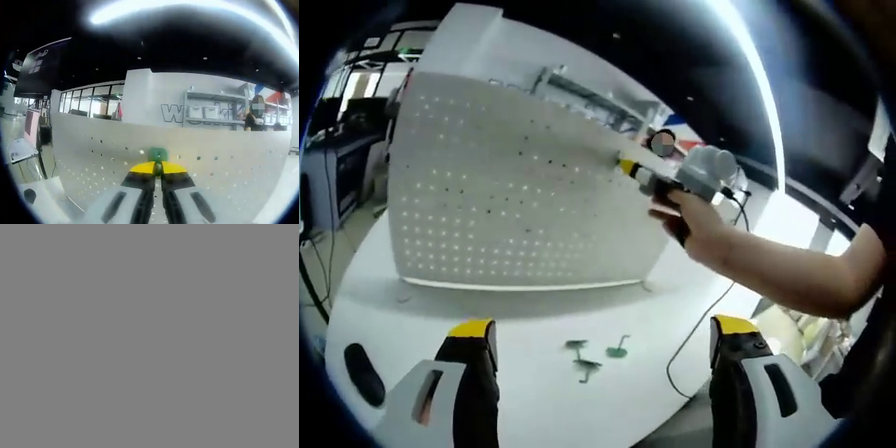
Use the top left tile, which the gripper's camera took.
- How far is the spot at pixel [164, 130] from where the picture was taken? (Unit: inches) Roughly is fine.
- 5 inches
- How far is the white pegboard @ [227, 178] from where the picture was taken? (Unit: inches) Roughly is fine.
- 4 inches
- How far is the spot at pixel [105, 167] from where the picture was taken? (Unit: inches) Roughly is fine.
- 6 inches
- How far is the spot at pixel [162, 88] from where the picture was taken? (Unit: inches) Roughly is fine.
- 109 inches
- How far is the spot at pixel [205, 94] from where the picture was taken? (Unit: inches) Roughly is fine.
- 76 inches
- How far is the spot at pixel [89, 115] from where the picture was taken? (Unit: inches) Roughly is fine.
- 158 inches
